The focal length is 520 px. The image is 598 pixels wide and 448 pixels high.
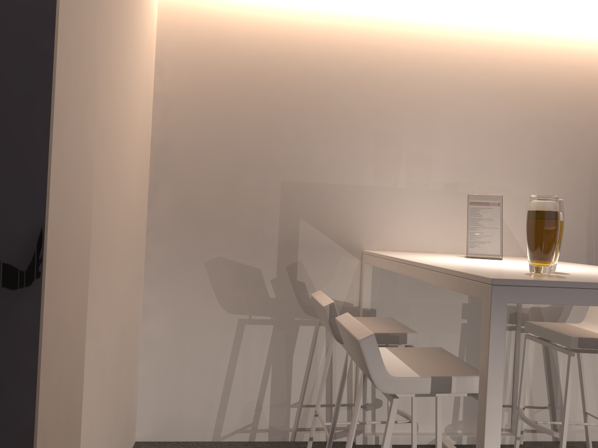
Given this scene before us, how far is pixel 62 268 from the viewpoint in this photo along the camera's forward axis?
1462 mm

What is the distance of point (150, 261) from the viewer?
9.21ft

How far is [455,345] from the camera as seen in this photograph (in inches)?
119

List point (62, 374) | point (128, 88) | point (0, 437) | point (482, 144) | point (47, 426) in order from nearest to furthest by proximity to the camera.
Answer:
1. point (0, 437)
2. point (47, 426)
3. point (62, 374)
4. point (128, 88)
5. point (482, 144)

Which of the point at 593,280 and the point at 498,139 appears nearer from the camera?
the point at 593,280

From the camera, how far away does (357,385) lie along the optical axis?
9.60 feet

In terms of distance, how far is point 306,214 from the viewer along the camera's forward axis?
2.91 m

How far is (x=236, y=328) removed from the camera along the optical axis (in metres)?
2.86

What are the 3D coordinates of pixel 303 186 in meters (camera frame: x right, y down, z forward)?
(0.03, -0.21, 2.91)

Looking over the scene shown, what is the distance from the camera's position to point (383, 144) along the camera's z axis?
2961 mm

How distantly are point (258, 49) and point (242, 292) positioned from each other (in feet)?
4.44

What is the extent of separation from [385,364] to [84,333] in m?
1.02

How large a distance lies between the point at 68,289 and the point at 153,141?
1.43m

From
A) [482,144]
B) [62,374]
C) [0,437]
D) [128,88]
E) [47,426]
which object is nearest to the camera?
[0,437]

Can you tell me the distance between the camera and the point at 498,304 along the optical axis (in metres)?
1.46

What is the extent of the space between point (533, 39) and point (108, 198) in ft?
8.49

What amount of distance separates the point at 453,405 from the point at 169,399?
1.62 meters

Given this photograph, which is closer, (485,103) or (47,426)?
(47,426)

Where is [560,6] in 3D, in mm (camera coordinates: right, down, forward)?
(1559, -1298, 3090)

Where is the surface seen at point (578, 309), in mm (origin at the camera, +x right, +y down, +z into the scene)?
(1678, 514, 3109)

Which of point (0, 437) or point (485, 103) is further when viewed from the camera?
point (485, 103)

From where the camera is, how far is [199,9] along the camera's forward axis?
9.30 ft

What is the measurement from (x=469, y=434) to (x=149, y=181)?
7.59 feet
